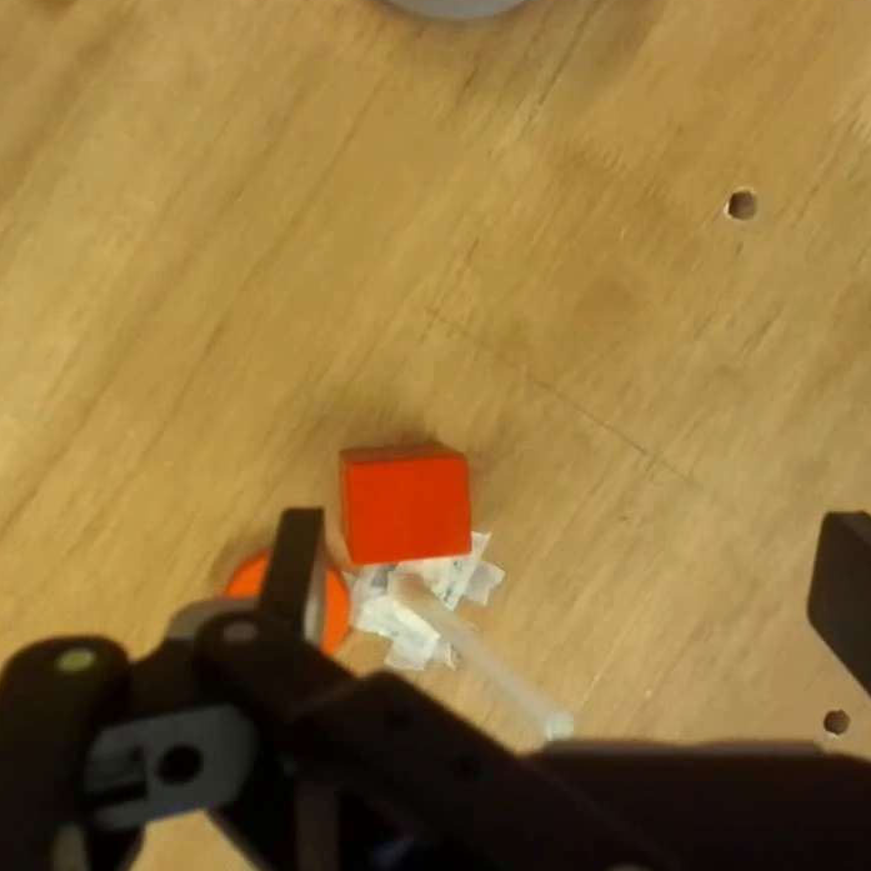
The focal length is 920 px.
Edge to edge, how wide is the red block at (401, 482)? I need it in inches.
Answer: I'd put it at 1.4 inches.
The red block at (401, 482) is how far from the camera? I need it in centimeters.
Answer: Around 24.2 centimeters.
